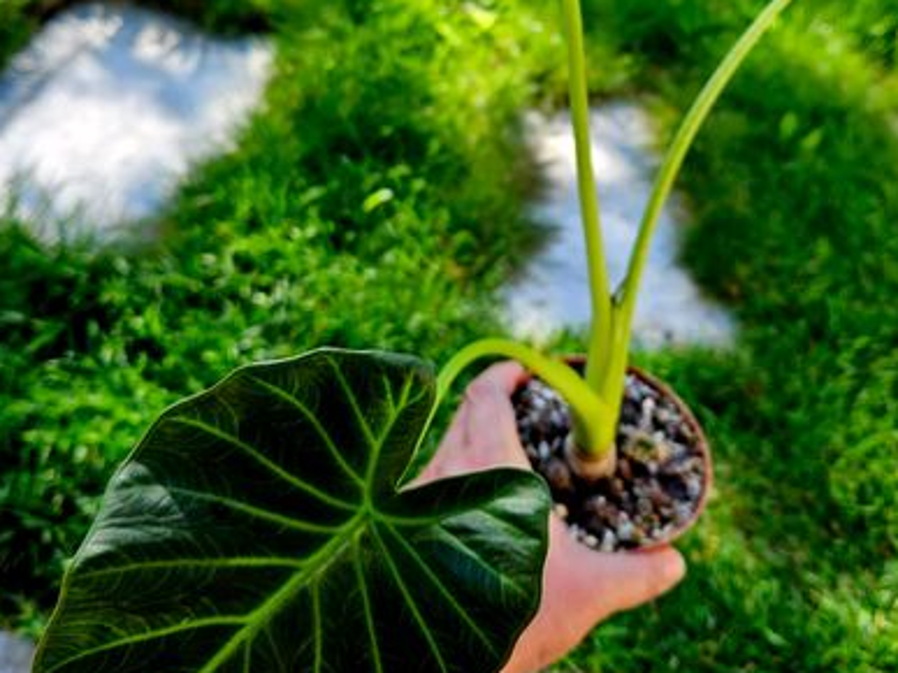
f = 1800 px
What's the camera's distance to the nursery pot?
0.804 m
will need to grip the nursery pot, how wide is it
0.096 m
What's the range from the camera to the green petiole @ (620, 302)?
0.720 m
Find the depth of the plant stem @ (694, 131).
0.709 m
